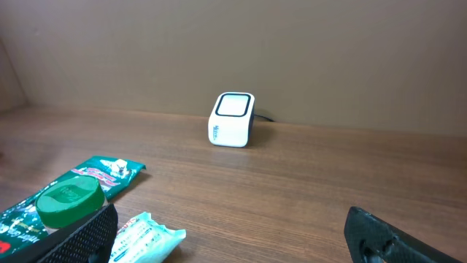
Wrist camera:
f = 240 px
**What is the depth gap between the gripper fingertips and the green packet at (x=115, y=171), along the approach direction only?**
~28.3 centimeters

**Left or right: which way must the jaws travel to line up with the green packet at (x=115, y=171)?**
left

